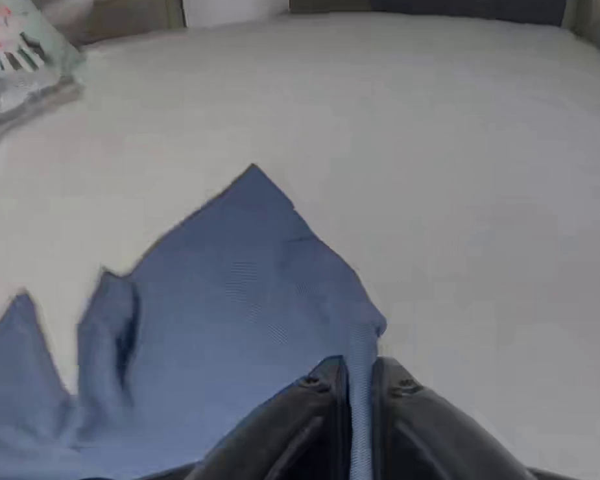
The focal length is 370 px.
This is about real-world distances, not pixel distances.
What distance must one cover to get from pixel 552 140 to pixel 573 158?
0.040 meters

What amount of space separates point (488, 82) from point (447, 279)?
0.403 metres

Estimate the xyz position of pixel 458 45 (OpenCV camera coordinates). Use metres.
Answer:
(0.316, -0.402, 0.637)

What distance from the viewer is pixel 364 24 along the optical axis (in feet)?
2.633

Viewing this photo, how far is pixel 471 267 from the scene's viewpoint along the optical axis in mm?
237

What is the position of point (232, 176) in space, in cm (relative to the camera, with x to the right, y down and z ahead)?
(-6.6, -6.0, 35.3)

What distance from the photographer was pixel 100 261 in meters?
0.292

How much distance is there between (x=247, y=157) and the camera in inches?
14.77

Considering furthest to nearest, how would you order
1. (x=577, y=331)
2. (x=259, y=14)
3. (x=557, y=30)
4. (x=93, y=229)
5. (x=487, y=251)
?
(x=259, y=14)
(x=557, y=30)
(x=93, y=229)
(x=487, y=251)
(x=577, y=331)

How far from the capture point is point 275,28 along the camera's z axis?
2.827ft

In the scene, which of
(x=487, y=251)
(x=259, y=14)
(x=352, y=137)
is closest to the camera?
(x=487, y=251)

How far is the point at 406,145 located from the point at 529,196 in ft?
0.448

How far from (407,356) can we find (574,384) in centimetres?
10.2

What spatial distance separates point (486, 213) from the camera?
0.892 feet

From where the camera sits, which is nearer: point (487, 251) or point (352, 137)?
point (487, 251)

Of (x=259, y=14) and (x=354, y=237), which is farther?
(x=259, y=14)

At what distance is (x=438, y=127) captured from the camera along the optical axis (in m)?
0.383

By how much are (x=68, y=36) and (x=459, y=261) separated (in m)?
1.993

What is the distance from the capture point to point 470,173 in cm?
31.4

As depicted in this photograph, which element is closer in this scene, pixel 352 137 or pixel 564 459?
pixel 564 459

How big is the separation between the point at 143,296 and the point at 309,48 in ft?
2.012

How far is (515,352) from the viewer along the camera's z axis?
7.33 inches

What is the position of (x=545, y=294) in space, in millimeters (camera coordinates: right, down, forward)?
(162, 41, 209)
